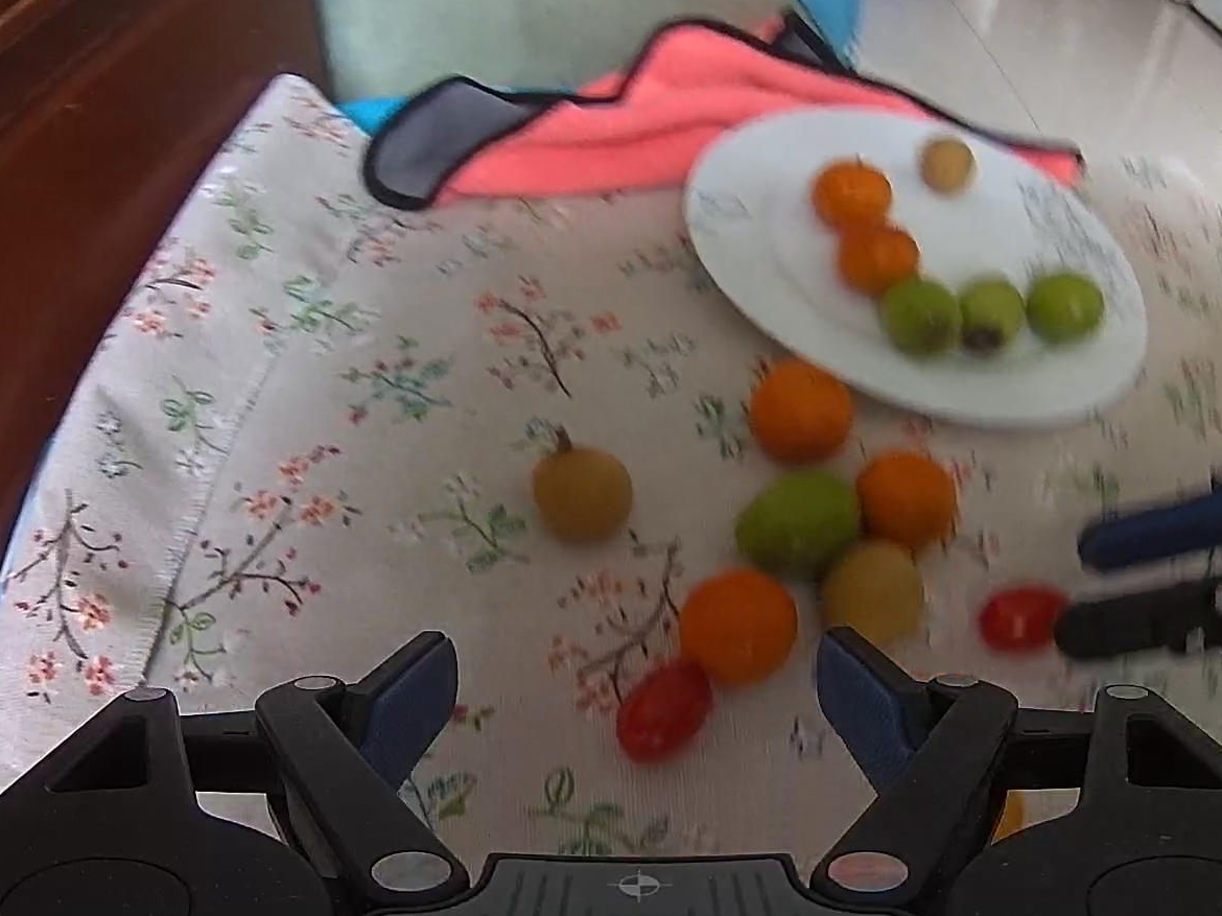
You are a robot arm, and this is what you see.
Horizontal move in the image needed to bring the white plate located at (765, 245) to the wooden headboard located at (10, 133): left.
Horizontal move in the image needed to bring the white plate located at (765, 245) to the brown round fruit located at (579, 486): left.
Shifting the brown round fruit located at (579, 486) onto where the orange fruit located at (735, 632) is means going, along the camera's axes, 4.0 centimetres to the right, 3.5 centimetres down and 2.7 centimetres back.
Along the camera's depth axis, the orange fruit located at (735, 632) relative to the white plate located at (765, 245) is closer.
